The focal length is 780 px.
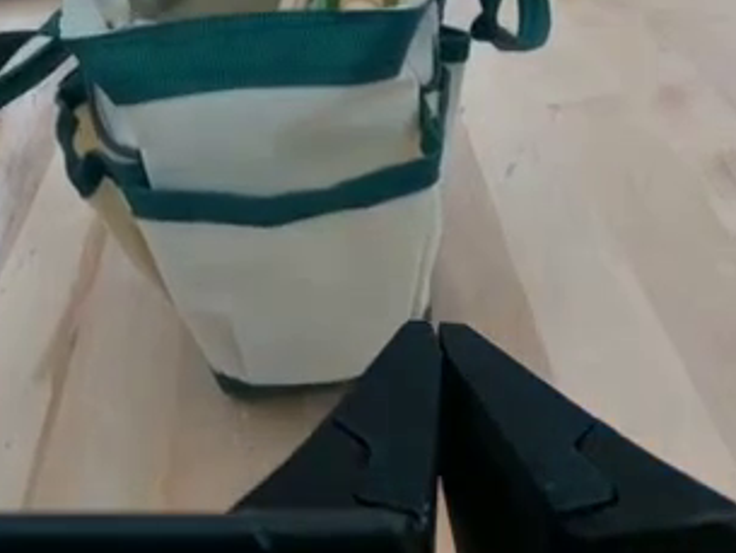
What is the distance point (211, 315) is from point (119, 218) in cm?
4.2

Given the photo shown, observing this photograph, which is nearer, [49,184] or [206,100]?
[206,100]

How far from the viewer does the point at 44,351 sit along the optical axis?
325mm

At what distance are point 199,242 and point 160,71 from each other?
5.2 cm

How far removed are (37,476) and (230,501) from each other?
7.3cm

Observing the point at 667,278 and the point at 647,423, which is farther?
the point at 667,278

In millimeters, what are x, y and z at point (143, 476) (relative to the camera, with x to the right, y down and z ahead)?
(-78, 69, 275)

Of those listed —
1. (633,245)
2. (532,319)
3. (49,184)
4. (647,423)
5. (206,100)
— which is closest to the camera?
(206,100)

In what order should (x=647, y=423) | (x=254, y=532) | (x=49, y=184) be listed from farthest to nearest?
1. (x=49, y=184)
2. (x=647, y=423)
3. (x=254, y=532)

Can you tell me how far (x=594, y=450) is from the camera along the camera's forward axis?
0.225 ft

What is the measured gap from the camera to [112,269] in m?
0.359

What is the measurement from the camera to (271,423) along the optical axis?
11.30 inches

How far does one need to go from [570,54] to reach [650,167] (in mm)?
126

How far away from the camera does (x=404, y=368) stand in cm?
8.9

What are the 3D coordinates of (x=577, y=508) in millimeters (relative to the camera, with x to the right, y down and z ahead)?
(16, 17, 59)

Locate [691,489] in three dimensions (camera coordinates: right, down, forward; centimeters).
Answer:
(2.5, 1.7, 6.3)

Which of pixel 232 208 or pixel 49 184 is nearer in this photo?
pixel 232 208

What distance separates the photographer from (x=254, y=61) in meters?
0.196

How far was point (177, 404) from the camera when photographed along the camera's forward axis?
298 mm

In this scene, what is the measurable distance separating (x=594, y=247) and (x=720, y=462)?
0.111 metres

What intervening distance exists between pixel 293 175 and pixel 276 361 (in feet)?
0.254

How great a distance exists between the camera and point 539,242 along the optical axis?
0.346m

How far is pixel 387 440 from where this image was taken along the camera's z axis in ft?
0.234
